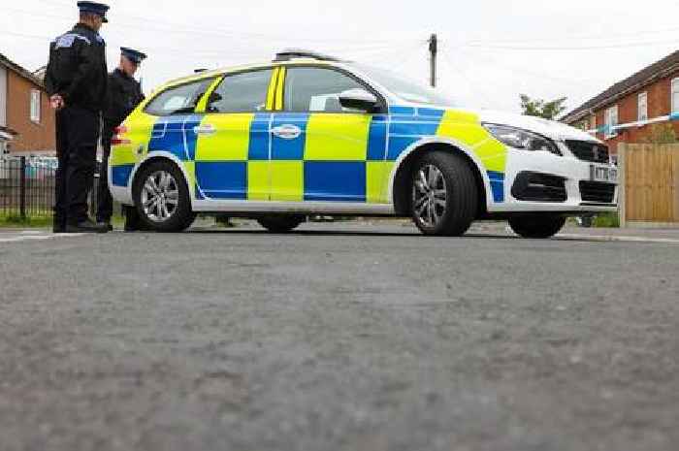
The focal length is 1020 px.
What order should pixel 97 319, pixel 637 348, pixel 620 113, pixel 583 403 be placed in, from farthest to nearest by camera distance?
pixel 620 113 > pixel 97 319 > pixel 637 348 > pixel 583 403

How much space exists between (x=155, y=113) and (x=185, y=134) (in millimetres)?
519

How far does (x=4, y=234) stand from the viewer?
8.55 metres

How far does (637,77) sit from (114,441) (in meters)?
37.5

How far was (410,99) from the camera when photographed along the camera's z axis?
320 inches

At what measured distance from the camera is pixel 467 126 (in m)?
7.66

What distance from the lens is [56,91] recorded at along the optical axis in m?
8.16

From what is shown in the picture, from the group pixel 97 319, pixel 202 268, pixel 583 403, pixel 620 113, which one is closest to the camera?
pixel 583 403

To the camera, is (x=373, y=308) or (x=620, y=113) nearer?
(x=373, y=308)

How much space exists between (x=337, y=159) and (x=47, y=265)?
11.6 feet

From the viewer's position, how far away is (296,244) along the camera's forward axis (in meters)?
6.63

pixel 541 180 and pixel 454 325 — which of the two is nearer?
pixel 454 325

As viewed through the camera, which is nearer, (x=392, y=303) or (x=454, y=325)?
(x=454, y=325)

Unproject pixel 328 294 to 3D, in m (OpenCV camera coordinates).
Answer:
(-0.04, 0.25, 3.63)

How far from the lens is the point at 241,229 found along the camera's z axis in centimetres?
1085

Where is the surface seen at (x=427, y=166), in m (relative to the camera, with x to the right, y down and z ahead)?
(0.67, -0.45, 7.74)

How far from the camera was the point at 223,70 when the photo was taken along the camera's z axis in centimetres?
911

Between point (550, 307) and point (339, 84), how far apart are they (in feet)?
17.5

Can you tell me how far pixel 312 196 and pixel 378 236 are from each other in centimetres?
63

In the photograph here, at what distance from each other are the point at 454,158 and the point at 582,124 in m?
36.4

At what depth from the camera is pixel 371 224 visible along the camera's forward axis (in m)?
16.0

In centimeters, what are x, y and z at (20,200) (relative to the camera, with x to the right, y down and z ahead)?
(-400, -32, 1277)

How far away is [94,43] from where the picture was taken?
26.8ft
